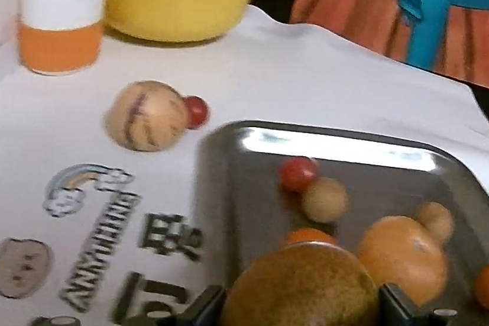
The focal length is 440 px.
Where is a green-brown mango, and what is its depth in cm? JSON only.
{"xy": [297, 321], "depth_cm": 11.4}
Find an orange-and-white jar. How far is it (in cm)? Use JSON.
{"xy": [63, 9], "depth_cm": 29.4}
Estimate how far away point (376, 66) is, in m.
0.53
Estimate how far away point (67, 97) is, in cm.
30.8
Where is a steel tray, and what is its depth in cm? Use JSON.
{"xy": [356, 142], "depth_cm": 32.9}
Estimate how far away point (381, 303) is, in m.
0.13
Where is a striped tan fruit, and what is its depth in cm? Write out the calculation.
Location: (146, 124)
Opposite edges: (129, 149), (169, 86)
Size in pixels = sqrt((169 - 129)**2 + (149 - 86)**2) = 75 px
Actual size ~ 4.8 cm
Distance from the camera = focal length * actual size / size in pixels = 440 * 4.8 / 75 = 28.2 cm
